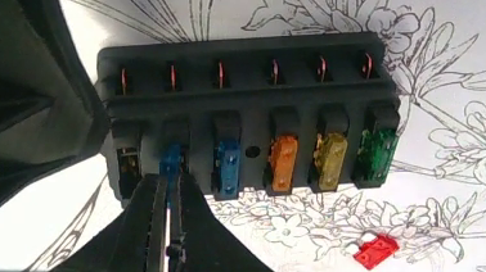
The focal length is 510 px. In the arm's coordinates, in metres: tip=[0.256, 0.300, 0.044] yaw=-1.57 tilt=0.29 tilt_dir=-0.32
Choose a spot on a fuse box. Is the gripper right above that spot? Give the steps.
Fuse box: pixel (275, 114)
Spot straight below the gripper: (151, 163)
Offset right in the image ~ 0.038 m
Offset up in the image ~ 0.016 m
Image right, in the arm's axes = (cos(yaw), sin(yaw)) = (cos(-1.57), sin(-1.57)) = (0.001, -1.000)
Image up, in the arm's axes = (-sin(yaw), cos(yaw)) = (1.000, 0.001)
Move = offset right * image right + offset up * image up = 0.038 * (0.001, -1.000) + 0.016 * (1.000, 0.001) = (0.016, -0.038) m
Goal = tip + move = (0.256, 0.300) + (0.016, -0.038) = (0.272, 0.262) m
Length of the move = sqrt(0.016**2 + (-0.038)**2) = 0.041 m
Lined up (within 0.02 m)? 0.041 >= 0.02, so no
